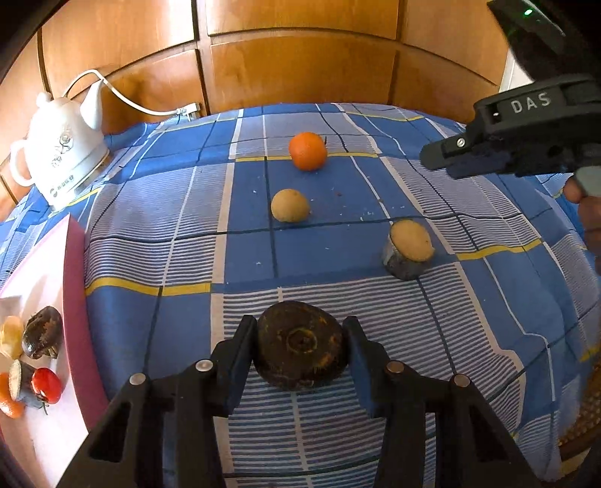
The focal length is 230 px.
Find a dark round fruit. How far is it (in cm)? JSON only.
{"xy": [301, 350], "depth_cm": 9.2}
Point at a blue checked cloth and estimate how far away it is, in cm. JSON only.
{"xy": [186, 249], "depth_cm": 15.5}
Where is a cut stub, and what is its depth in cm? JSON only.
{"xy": [408, 253], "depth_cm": 12.8}
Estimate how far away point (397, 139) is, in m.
0.28
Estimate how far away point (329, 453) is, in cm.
7.9
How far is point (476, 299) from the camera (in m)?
0.13
